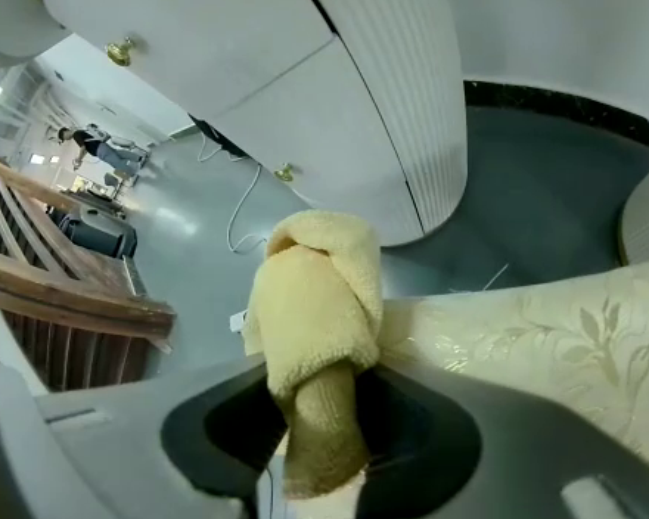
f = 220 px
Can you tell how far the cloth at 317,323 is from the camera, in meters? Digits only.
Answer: 0.086
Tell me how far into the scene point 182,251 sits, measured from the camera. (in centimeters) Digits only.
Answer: 115.4
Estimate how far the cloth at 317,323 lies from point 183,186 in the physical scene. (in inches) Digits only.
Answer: 71.5
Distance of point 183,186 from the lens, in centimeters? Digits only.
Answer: 144.6
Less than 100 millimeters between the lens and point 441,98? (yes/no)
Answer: no
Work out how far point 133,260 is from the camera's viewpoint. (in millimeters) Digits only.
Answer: 1636
